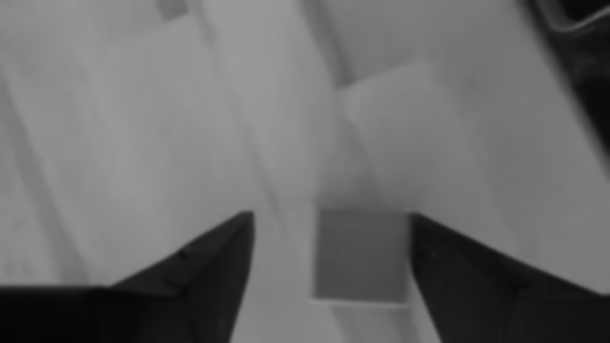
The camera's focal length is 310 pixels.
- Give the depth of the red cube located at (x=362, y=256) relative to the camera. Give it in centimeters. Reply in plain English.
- I'd say 9.2 centimeters.
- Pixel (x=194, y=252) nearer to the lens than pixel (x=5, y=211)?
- yes
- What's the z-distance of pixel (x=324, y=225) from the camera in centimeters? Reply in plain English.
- Around 9.3 centimeters.
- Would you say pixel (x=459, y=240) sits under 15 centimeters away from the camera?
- yes
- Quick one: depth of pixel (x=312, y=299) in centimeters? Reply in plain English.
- About 9.2 centimeters.
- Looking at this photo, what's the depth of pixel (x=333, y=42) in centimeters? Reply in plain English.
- Somewhere near 13.2 centimeters.
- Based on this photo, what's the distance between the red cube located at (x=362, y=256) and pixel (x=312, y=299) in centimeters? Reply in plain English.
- About 2.0 centimeters, straight-line.
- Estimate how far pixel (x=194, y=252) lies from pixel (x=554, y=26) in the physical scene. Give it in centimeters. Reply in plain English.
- Somewhere around 15.8 centimeters.
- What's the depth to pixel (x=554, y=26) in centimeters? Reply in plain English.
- About 12.4 centimeters.
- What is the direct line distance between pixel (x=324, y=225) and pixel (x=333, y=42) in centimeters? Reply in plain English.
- Estimated: 8.2 centimeters.
